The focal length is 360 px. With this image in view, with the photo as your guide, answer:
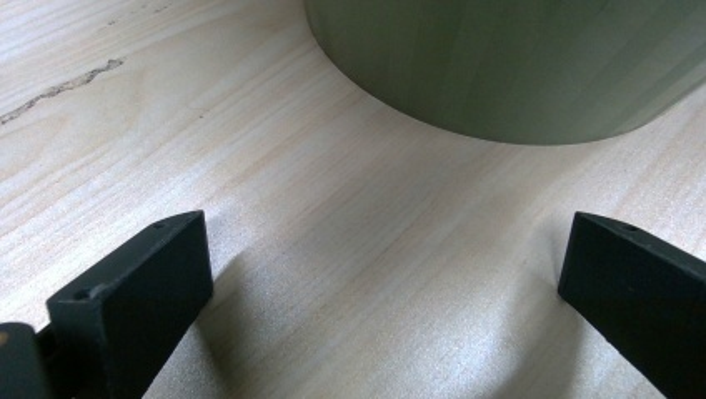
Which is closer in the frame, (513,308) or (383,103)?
(513,308)

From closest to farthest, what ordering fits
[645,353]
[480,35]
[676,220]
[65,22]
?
[645,353], [480,35], [676,220], [65,22]

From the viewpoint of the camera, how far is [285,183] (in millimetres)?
115

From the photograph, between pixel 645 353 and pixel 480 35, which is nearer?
pixel 645 353

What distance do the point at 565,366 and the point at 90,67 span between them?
188 mm

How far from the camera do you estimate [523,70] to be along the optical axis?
9.3 cm

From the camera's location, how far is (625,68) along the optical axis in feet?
0.294

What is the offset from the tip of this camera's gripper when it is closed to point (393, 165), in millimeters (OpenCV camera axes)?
(4, -19, 5)

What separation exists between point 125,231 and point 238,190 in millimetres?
35

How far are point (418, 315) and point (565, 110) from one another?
0.237ft

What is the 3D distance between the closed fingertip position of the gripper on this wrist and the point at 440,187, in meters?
0.021

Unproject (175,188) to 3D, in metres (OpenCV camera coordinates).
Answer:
(-0.056, -0.004, 0.115)

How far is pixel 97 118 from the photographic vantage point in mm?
127

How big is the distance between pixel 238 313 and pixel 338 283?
2.8 cm

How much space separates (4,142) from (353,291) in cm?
12.9

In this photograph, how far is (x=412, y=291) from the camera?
0.328 ft

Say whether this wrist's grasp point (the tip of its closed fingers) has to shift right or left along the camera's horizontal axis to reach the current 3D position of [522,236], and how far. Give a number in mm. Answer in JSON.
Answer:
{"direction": "right", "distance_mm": 40}

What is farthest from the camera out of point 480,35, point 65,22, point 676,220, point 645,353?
point 65,22

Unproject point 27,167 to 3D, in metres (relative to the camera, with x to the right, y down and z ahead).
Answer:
(-0.107, -0.011, 0.118)

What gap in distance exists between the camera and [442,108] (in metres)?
0.116

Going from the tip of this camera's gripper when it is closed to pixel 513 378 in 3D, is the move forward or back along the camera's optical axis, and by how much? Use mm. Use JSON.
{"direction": "back", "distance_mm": 23}

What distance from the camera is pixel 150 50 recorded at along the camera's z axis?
142 millimetres

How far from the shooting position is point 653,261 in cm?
6.5

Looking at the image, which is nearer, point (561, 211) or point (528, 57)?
point (528, 57)

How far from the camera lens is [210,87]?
0.439 feet

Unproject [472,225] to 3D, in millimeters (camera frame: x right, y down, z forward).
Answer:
(36, 8, 108)

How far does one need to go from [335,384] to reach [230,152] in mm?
79
